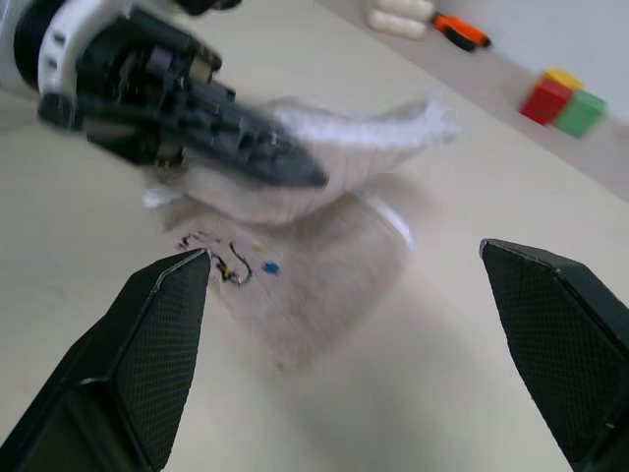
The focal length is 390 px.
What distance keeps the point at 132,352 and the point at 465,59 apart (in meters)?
0.618

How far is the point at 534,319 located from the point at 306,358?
0.150 metres

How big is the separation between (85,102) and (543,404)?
0.174m

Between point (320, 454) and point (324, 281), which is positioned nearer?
point (320, 454)

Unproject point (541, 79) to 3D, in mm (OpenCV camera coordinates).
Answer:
(280, -191, 466)

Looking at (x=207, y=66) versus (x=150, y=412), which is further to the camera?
(x=207, y=66)

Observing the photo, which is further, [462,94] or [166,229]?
[462,94]

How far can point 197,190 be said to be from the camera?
191 mm

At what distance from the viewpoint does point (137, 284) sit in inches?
2.91

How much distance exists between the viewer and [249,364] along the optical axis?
0.205 meters

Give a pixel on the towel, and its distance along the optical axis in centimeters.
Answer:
(325, 284), 24.5 centimeters

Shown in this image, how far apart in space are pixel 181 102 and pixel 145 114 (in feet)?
0.047

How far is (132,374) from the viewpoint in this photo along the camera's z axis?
61 millimetres

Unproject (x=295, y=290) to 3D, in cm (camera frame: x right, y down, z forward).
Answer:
(-0.9, 3.3, 23.8)

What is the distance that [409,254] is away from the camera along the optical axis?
275 mm

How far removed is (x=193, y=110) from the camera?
155 mm

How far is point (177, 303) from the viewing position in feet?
0.259

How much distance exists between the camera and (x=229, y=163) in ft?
0.517
